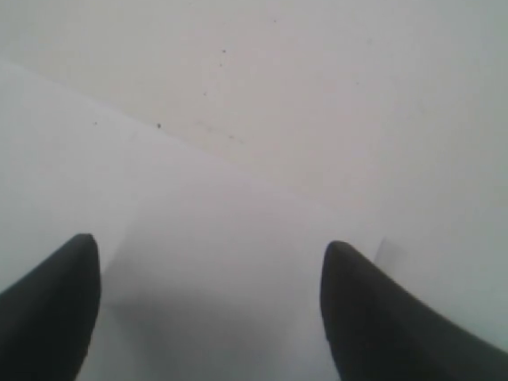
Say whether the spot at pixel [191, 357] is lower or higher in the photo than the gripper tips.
Lower.
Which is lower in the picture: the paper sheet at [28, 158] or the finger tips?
The finger tips.
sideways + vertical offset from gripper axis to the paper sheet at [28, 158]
Left by 2.7 in, then up by 0.9 in.
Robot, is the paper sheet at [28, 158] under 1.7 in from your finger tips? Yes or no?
No.
